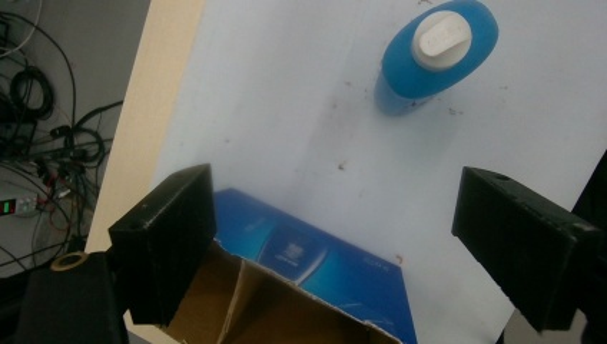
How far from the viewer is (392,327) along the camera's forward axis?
0.249 m

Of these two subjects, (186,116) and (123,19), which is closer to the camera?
(186,116)

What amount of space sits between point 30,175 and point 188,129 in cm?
131.1

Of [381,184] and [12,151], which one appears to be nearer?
[381,184]

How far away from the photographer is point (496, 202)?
0.264ft

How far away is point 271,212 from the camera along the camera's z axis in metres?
0.389

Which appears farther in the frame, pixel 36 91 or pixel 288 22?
pixel 36 91

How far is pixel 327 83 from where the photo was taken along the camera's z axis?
38.4 cm

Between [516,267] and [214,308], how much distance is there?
0.318m

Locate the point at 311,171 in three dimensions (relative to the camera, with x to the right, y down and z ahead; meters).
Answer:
(0.010, -0.001, 0.400)

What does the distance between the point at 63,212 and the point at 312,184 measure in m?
1.340

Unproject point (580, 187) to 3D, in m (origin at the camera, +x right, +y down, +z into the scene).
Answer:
(0.306, 0.016, 0.341)

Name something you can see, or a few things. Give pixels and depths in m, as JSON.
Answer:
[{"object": "box", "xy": [308, 270], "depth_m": 0.285}, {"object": "bottle", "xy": [428, 60], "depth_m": 0.186}]

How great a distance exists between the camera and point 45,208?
1.296 metres

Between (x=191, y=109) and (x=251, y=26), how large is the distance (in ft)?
0.447

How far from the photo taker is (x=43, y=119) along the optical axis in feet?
4.131

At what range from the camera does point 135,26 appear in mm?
1138

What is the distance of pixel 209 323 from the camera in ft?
1.004
